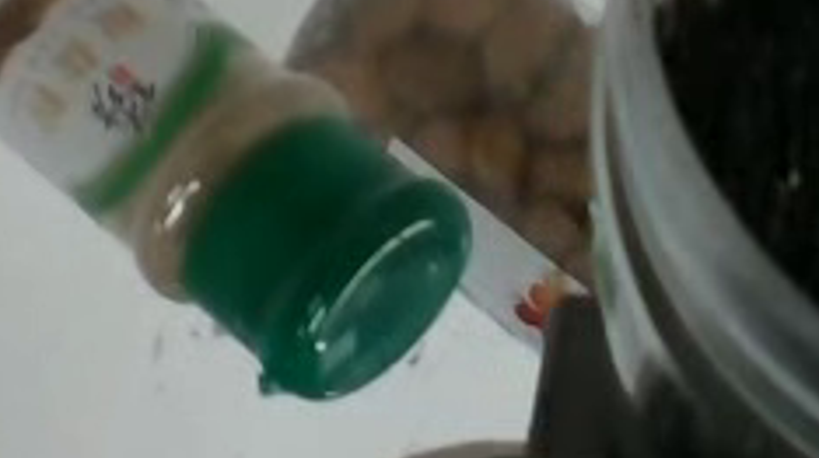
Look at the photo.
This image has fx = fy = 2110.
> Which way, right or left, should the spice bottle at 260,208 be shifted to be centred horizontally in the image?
right
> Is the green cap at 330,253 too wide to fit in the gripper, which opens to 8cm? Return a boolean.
false
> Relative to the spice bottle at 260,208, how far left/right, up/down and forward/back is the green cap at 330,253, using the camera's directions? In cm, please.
right: 1.0cm; down: 0.6cm; back: 0.4cm
